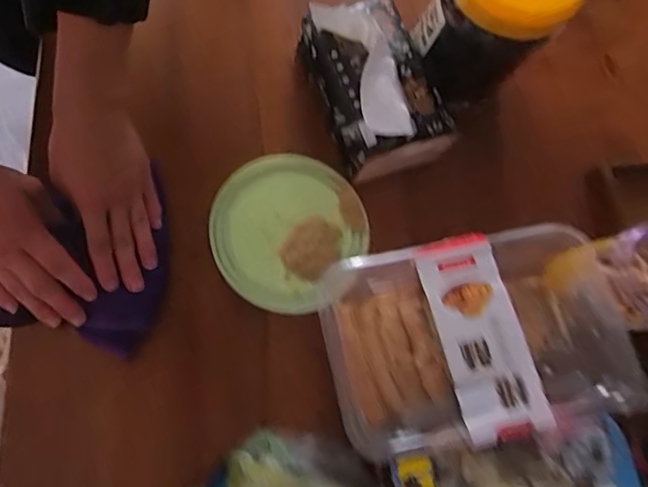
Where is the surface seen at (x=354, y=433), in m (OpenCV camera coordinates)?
(0.017, 0.125, 0.365)

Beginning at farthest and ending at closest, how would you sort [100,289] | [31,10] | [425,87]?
[425,87], [100,289], [31,10]

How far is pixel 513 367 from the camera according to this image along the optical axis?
0.39 metres

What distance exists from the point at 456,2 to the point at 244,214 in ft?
0.79

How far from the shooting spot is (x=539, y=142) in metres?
0.53

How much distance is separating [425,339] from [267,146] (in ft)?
0.73

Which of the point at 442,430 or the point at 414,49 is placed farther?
the point at 414,49

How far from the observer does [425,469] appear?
39.3cm

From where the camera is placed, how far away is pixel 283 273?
0.46 metres

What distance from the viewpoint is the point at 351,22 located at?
0.45 m

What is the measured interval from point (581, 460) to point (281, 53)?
1.356ft

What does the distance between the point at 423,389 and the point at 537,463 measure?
0.09m

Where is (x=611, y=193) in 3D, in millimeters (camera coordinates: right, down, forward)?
(250, -47, 506)

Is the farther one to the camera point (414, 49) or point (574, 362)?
point (414, 49)

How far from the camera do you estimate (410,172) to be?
19.52 inches

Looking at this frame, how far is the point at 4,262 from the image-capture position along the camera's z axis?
37.9cm

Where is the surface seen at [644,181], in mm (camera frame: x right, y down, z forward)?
(278, -58, 505)

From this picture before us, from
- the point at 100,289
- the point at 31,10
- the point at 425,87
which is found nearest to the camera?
the point at 31,10

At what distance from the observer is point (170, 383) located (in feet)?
1.38

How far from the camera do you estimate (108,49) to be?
367 millimetres

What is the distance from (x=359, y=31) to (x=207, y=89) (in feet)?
0.51

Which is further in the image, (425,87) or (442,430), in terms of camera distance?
(425,87)

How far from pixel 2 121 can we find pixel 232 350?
0.82 metres
